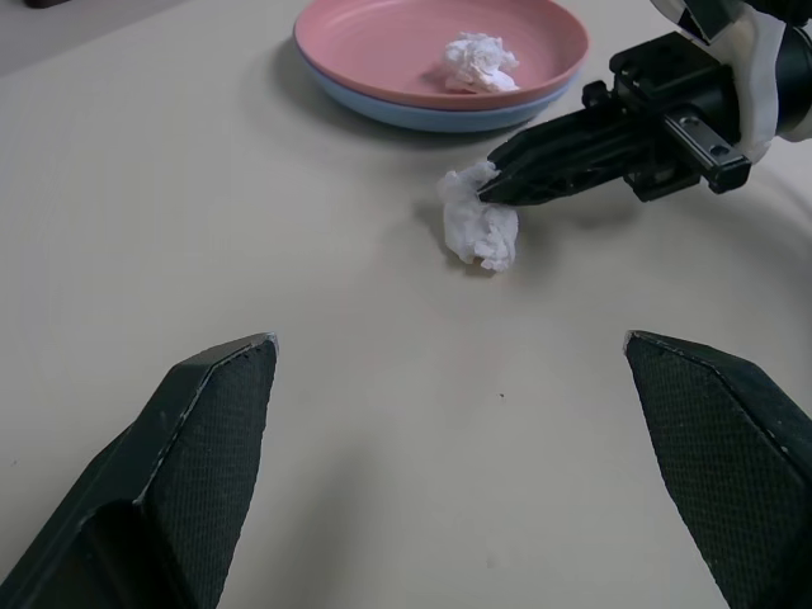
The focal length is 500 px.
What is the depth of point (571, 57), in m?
0.319
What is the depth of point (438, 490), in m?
0.166
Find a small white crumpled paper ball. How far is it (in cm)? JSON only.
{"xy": [478, 229], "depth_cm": 22.8}
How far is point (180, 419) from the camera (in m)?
0.065
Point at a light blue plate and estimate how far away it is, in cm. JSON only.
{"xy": [432, 119], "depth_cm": 27.4}
